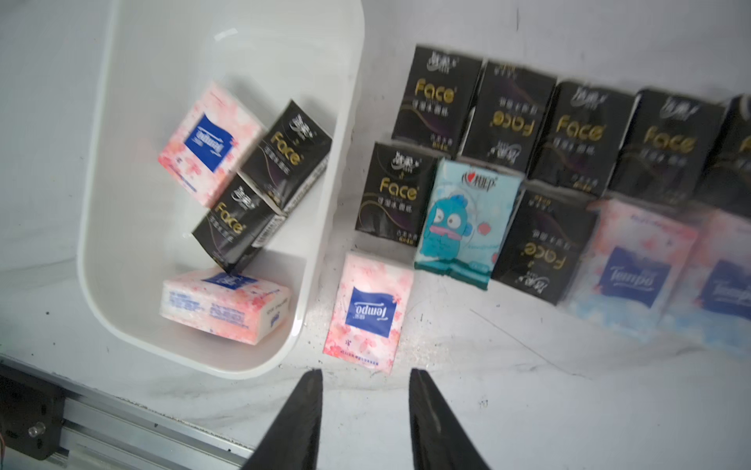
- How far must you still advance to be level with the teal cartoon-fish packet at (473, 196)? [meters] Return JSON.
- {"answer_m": 0.068}
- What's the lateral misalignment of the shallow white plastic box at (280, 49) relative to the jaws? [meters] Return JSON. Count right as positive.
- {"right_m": -0.057}
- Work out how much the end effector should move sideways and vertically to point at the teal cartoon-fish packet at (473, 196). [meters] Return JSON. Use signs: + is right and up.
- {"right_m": 0.054, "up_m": 0.044}
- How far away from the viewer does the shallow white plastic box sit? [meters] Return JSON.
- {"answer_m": 0.171}
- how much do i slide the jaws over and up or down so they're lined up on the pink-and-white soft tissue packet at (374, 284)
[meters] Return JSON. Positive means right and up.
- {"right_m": 0.003, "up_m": 0.002}
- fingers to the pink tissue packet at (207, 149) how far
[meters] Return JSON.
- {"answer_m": 0.159}
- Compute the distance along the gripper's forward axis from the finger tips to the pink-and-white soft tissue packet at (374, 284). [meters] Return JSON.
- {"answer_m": 0.054}
